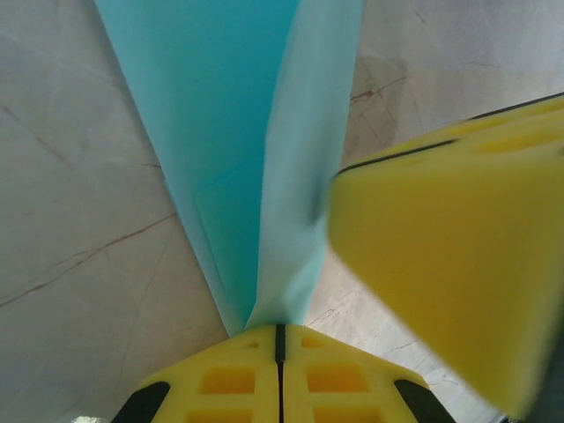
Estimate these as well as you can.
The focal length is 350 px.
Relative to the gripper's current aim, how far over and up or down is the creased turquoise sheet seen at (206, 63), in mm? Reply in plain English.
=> 13 mm left and 69 mm up, then it's aligned.
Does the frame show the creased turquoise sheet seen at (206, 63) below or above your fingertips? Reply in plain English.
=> The creased turquoise sheet seen at (206, 63) appears above the fingertips in the frame.
